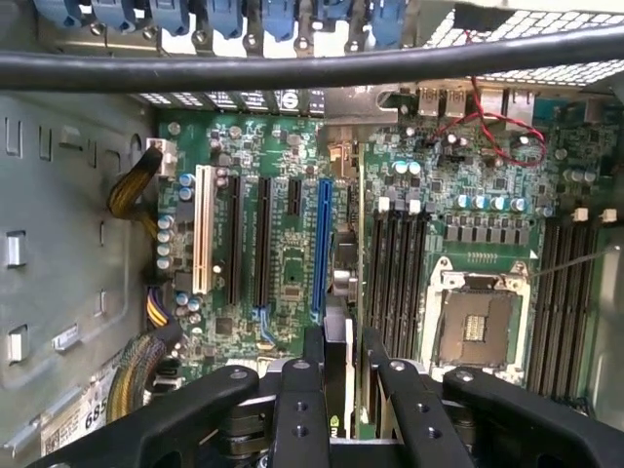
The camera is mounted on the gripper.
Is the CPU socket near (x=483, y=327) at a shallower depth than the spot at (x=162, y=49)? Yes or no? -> no
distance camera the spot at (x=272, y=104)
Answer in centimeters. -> Close to 24.1 centimeters.
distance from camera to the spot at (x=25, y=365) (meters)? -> Estimated at 0.157 meters.
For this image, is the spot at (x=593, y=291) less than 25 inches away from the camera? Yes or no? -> yes
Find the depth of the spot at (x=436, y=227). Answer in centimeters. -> 27.1 centimeters from the camera.
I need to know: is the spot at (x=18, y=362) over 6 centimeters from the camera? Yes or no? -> yes
